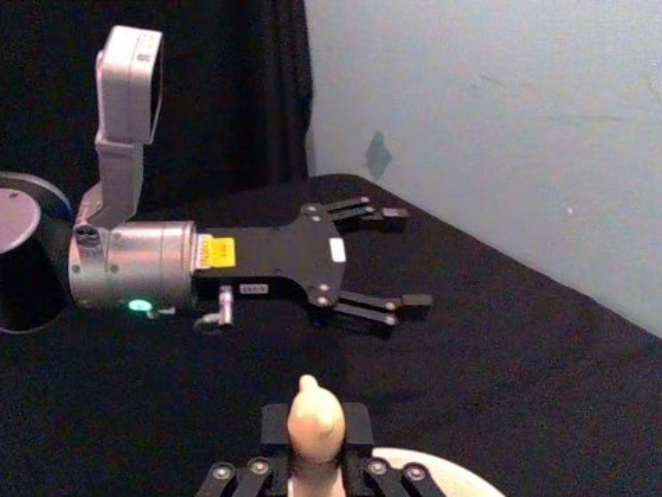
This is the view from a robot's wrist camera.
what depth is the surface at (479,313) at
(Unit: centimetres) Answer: 51.7
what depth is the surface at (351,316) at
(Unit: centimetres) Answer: 33.1
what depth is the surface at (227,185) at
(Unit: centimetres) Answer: 99.9
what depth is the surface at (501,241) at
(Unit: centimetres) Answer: 63.3
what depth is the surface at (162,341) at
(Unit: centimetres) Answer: 48.5
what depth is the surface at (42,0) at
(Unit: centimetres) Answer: 75.0
